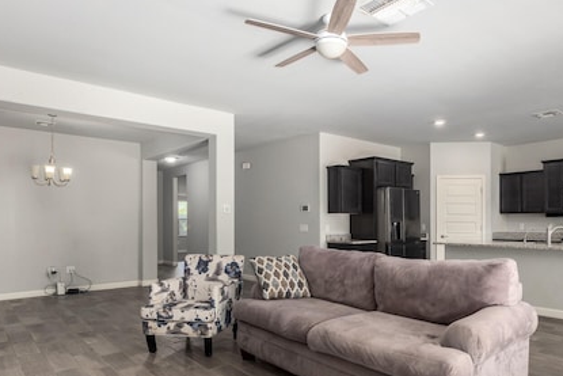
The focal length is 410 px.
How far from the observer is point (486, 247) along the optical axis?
192 inches

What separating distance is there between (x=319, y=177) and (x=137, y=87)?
3.02 metres

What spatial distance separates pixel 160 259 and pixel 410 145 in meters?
6.95

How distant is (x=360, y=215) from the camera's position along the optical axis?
7013 mm

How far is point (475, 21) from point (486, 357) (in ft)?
7.54

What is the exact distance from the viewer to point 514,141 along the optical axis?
708cm

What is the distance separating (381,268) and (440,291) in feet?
1.86

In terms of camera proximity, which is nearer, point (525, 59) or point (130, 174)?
point (525, 59)

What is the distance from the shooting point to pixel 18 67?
4.21 meters

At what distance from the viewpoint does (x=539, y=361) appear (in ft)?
10.2

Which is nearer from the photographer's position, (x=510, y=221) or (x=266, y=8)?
(x=266, y=8)

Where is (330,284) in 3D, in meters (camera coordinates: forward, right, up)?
(3.55, 0.44, -0.85)

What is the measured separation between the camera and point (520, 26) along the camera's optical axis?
295 centimetres

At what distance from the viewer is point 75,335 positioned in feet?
14.5

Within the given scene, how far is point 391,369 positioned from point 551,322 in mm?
3296

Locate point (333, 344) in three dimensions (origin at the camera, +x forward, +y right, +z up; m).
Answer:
(2.48, 0.33, -0.98)

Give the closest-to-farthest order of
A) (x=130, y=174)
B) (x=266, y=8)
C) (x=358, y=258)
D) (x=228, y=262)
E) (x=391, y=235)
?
(x=266, y=8) < (x=358, y=258) < (x=228, y=262) < (x=391, y=235) < (x=130, y=174)

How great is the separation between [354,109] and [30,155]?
5.02 meters

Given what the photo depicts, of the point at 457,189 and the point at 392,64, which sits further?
the point at 457,189

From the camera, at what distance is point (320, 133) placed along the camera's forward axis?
263 inches

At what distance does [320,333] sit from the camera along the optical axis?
8.53ft

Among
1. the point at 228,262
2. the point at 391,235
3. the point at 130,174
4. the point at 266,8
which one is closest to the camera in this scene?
the point at 266,8

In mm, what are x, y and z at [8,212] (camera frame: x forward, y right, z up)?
(6652, -4019, -396)
